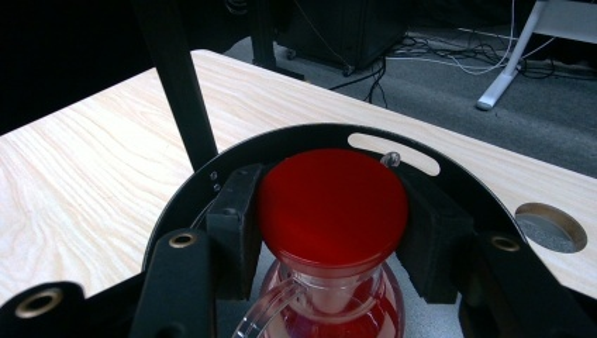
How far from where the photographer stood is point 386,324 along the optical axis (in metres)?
0.099

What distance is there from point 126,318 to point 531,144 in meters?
1.599

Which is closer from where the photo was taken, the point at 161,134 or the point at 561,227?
the point at 561,227

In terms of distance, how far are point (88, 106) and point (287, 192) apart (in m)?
0.446

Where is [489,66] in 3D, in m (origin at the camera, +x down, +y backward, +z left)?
(-0.589, -1.757, -1.106)

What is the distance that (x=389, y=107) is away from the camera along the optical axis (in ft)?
4.976

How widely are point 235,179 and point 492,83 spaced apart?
72.81 inches

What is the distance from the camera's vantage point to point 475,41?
189.6 centimetres

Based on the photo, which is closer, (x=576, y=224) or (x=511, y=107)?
(x=576, y=224)

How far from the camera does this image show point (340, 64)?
1.693 metres

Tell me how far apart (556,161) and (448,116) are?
45.5 centimetres

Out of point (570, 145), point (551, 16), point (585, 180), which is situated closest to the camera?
point (585, 180)

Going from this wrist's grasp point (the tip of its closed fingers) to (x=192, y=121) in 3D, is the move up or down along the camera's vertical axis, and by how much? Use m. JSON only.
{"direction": "up", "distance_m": 0.042}

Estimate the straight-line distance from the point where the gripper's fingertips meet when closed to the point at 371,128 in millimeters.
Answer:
193

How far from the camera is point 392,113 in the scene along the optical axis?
37.7 centimetres

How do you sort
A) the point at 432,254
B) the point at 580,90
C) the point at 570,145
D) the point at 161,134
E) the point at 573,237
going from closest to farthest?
the point at 432,254 → the point at 573,237 → the point at 161,134 → the point at 570,145 → the point at 580,90

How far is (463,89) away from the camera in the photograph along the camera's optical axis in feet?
5.286

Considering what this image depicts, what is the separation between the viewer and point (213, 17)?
1430mm

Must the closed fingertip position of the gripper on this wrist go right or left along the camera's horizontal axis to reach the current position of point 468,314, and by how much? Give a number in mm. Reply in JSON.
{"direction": "right", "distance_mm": 29}

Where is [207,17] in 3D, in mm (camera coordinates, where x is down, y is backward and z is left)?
(-697, -1405, 416)

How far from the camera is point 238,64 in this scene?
1.612 feet

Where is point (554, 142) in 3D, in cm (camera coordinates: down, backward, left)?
(-10.9, -128.8, -108.6)

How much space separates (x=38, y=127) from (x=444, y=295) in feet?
1.591

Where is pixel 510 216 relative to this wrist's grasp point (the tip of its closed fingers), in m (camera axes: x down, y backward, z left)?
(0.026, -0.096, -0.137)

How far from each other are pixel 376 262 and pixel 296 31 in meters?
1.781

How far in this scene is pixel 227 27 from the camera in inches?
60.14

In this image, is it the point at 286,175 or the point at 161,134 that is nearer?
the point at 286,175
